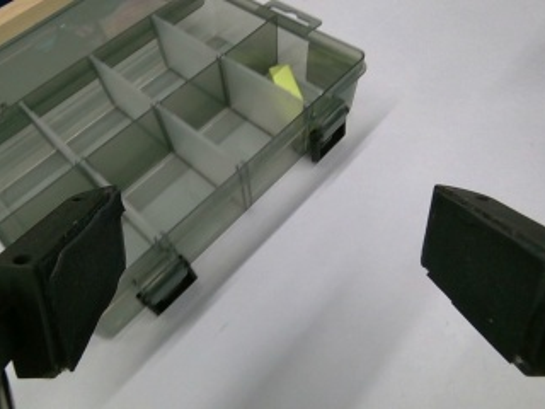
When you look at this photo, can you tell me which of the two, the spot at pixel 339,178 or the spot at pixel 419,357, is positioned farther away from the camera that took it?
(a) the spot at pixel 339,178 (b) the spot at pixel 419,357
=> (a) the spot at pixel 339,178
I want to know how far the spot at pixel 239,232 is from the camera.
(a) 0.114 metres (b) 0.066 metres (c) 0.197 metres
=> (c) 0.197 metres
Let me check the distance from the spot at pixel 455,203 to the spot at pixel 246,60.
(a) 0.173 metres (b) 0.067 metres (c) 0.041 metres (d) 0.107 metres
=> (a) 0.173 metres
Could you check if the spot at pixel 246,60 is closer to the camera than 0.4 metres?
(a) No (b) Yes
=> (b) Yes
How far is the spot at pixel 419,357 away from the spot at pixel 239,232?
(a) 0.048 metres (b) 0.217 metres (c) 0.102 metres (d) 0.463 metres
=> (c) 0.102 metres
